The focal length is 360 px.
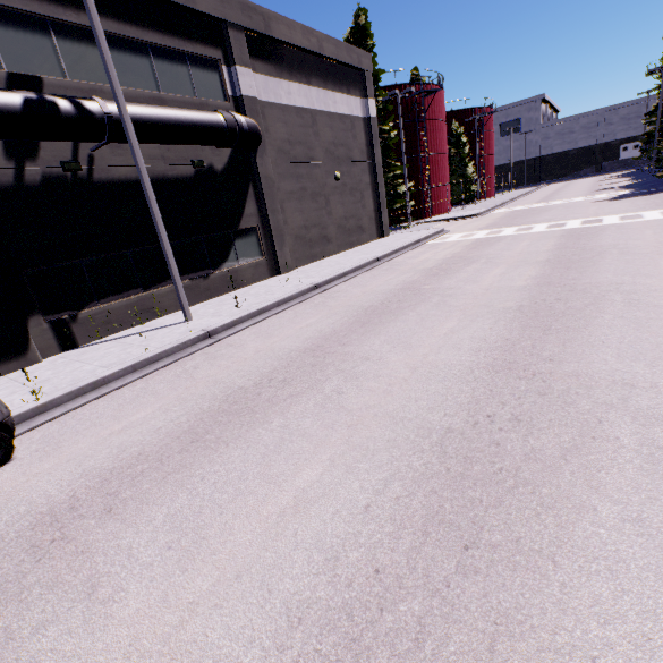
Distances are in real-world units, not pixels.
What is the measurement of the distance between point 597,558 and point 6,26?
15424 millimetres

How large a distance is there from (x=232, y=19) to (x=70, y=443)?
54.4 feet

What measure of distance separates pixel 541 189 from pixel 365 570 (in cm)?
6387

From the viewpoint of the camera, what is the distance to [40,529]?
384 centimetres

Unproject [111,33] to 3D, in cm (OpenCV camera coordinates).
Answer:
(-678, -914, 1125)

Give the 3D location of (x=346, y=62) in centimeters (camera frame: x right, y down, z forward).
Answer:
(79, -1503, 2094)

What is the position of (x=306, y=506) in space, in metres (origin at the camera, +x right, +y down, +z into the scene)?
(-0.25, 1.76, 3.58)

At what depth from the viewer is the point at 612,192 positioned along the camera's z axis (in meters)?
30.4

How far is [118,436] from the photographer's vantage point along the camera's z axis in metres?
5.55

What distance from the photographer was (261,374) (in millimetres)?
6967

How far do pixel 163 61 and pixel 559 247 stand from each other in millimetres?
15358

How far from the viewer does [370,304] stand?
10.5m

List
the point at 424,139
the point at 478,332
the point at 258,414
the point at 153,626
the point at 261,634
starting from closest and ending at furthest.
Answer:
the point at 261,634, the point at 153,626, the point at 258,414, the point at 478,332, the point at 424,139

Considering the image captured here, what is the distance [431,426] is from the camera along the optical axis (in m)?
4.50

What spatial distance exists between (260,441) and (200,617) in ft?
7.35

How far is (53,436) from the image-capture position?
5920 mm

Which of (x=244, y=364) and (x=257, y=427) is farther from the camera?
(x=244, y=364)

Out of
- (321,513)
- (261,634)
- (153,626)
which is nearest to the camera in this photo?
(261,634)

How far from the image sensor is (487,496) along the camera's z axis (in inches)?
132

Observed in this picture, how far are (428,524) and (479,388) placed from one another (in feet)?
8.29

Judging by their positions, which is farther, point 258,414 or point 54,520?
point 258,414

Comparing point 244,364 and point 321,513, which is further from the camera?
point 244,364

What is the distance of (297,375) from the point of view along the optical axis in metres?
6.63
